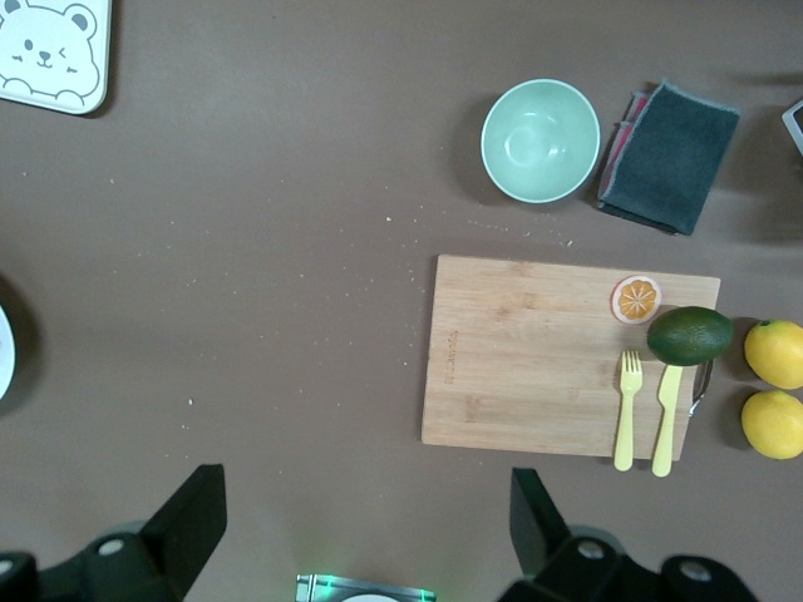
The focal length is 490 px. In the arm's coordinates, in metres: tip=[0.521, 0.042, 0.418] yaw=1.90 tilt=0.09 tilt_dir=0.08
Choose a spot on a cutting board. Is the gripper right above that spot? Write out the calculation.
Cutting board: pixel (528, 341)
Where the gripper would land: (399, 281)
Error right in the image ≈ 0.151 m
Error up in the image ≈ -0.071 m
Image right, in the arm's axes = (cos(yaw), sin(yaw)) = (cos(1.90), sin(1.90)) = (-0.323, 0.946)
Image up, in the arm's axes = (-sin(yaw), cos(yaw)) = (-0.946, -0.323)
Move = error right × image right + error up × image up = 0.151 × (-0.323, 0.946) + (-0.071) × (-0.946, -0.323) = (0.018, 0.166) m
Goal = tip + move = (0.521, 0.042) + (0.018, 0.166) = (0.539, 0.208) m
Length of the move = √(0.018² + 0.166²) = 0.167 m
Lined up (within 0.02 m)? 0.167 ≥ 0.02, so no
